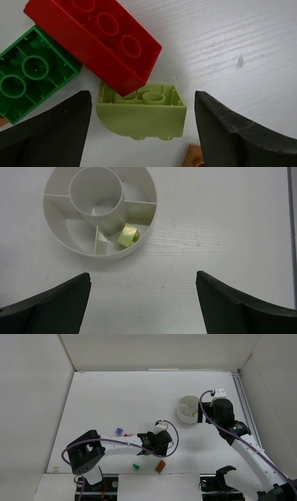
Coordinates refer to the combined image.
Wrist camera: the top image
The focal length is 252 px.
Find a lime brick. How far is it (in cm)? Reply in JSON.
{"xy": [141, 118], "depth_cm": 13.3}
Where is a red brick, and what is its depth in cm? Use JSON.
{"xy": [92, 28], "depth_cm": 12.0}
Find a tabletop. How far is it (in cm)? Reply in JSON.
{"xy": [265, 7], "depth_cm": 15.3}
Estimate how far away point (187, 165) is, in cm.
17.5
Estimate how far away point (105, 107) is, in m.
0.13
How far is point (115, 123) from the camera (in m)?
0.13
